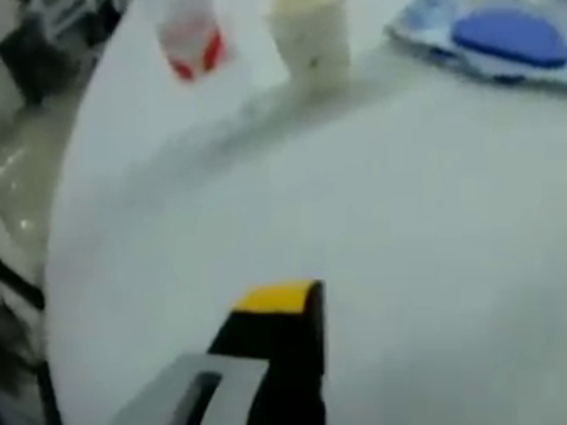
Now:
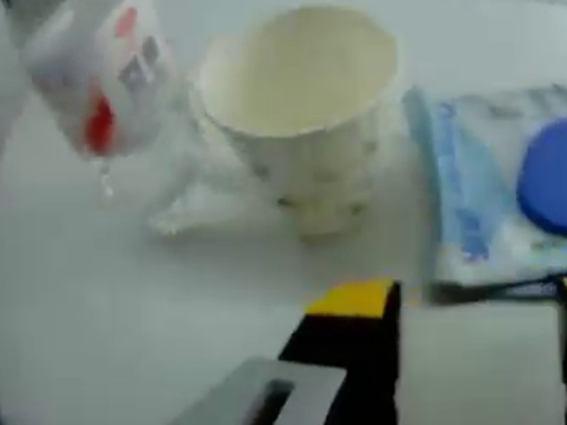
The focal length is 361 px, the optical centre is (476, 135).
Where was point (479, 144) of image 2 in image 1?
[412, 25]
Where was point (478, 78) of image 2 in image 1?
[398, 5]
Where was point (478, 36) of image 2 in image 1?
out of view
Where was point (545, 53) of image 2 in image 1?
out of view
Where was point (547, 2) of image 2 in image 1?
out of view
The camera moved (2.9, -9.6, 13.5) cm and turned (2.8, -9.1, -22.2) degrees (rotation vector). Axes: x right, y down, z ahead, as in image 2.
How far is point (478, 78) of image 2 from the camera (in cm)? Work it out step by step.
Match in image 1: (398, 5)
Lens distortion: too large to triangulate
Depth by eye ≈ 24.6 cm
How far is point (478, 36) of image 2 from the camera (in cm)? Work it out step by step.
Match in image 1: out of view, so can't triangulate
Depth by eye ≈ 28.5 cm
